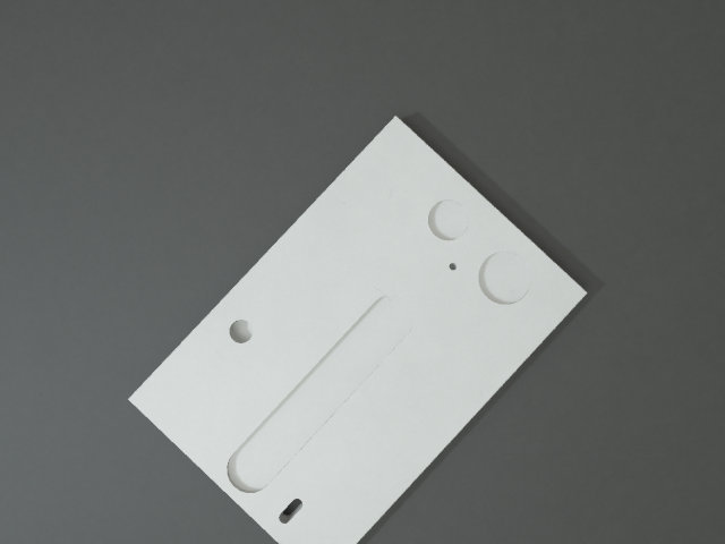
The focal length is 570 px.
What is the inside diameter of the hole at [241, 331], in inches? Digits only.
0.5
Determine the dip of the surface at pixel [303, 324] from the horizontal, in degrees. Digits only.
0
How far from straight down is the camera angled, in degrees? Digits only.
2
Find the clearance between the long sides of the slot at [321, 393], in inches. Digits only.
1.0
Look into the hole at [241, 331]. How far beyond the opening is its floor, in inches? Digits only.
0.3
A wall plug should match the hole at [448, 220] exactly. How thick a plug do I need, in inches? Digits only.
0.9
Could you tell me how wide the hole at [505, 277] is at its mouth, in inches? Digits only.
1.1
